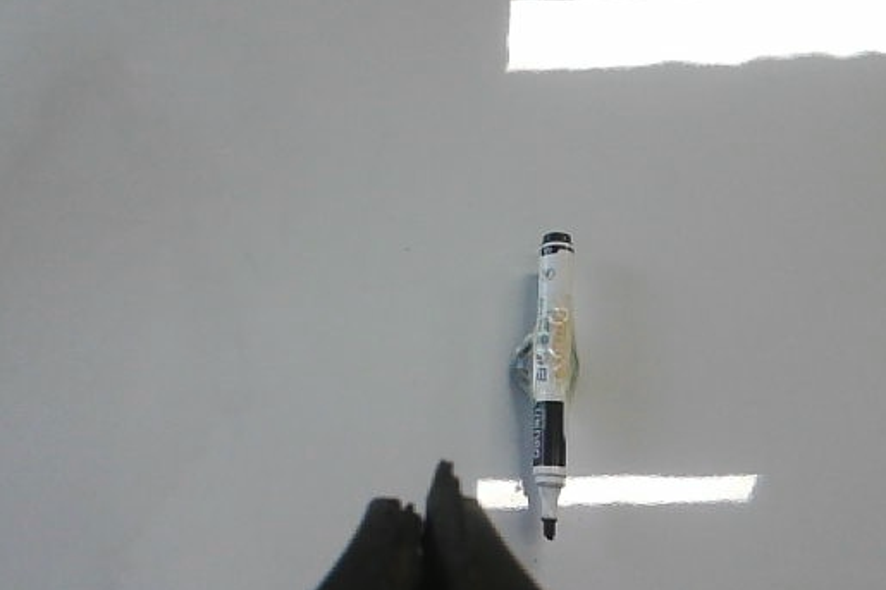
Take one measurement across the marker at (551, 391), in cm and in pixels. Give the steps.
Actual span: about 13.7 cm
Edges: (549, 539), (554, 233)
Span in the image = sqrt((554 - 549)^2 + (539 - 233)^2) = 306 px
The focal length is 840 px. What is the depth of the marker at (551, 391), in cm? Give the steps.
Distance from the camera = focal length * actual span / span in the image = 840 * 13.7 / 306 = 37.6 cm
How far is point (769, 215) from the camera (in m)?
0.414
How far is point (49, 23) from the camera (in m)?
0.443
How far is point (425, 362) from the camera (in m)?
0.396
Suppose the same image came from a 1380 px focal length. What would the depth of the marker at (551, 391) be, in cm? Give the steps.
Distance from the camera = focal length * actual span / span in the image = 1380 * 13.7 / 306 = 61.8 cm
